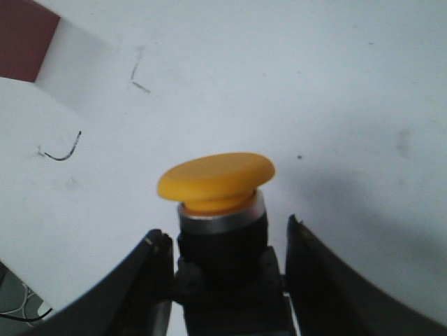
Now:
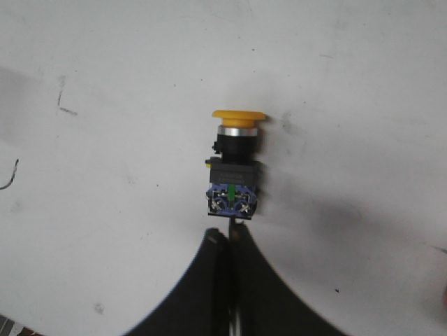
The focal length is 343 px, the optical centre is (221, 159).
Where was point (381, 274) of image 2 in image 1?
out of view
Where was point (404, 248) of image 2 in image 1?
out of view
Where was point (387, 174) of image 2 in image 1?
out of view
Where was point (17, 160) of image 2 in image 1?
[80, 132]
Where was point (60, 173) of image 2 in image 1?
[121, 154]
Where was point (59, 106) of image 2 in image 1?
[132, 80]
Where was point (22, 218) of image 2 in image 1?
[75, 194]
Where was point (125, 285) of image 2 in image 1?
hidden
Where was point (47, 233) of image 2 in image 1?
[98, 216]
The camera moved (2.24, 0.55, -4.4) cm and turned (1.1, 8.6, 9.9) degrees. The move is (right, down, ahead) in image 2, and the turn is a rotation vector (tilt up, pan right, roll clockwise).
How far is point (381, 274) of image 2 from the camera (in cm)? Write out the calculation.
Match in image 1: out of view, so can't triangulate
Depth ≈ 25.4 cm
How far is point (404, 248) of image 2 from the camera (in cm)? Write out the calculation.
Match in image 1: out of view, so can't triangulate
Depth ≈ 24.9 cm
